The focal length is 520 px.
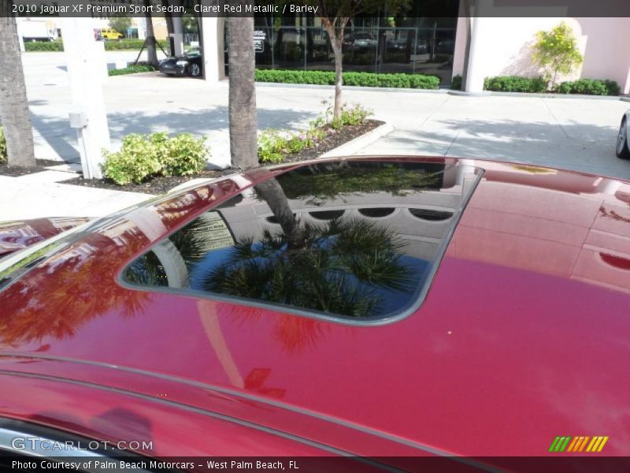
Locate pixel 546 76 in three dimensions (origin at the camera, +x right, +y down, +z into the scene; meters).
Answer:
(8.76, -6.04, 19.67)

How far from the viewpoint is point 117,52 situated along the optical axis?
47.1 metres

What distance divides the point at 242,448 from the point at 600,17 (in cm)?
2215

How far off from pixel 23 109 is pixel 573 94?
1805cm

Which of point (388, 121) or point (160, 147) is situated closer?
point (160, 147)

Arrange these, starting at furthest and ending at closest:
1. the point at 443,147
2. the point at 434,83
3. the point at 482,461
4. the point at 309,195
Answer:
the point at 434,83
the point at 443,147
the point at 309,195
the point at 482,461

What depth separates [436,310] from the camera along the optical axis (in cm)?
144

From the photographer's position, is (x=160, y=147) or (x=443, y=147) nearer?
(x=160, y=147)

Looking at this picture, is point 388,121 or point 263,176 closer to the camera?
point 263,176

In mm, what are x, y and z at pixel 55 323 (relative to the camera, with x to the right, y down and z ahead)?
(-765, 257, 1531)

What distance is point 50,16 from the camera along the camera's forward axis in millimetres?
56250

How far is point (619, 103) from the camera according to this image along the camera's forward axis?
17516 millimetres

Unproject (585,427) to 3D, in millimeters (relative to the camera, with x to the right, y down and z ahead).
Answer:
(570, 403, 1095)

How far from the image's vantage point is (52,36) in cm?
5941

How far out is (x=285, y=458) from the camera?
108cm

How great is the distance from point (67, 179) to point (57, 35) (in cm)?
6550

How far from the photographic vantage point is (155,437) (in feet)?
3.72

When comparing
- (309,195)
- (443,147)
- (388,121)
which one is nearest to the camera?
(309,195)

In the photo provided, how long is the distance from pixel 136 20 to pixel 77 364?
265 feet

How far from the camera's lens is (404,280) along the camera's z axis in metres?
1.62

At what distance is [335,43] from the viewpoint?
36.2ft

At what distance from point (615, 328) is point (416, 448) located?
2.21 ft

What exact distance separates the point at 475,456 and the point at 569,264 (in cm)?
83
